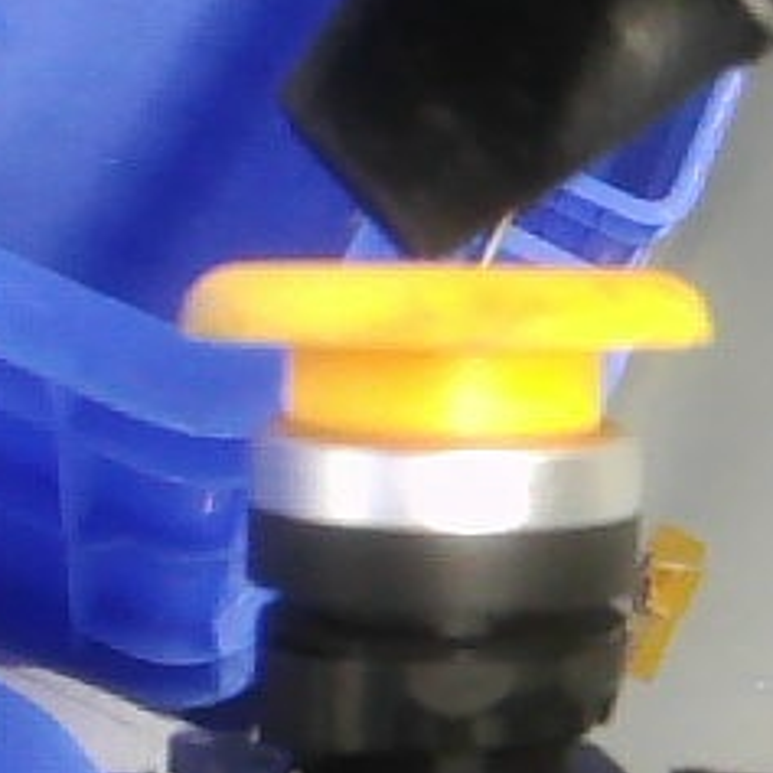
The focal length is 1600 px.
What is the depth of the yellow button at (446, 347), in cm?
11.1
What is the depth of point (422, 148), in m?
0.15
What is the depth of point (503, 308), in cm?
10.3
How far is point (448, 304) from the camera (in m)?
0.10
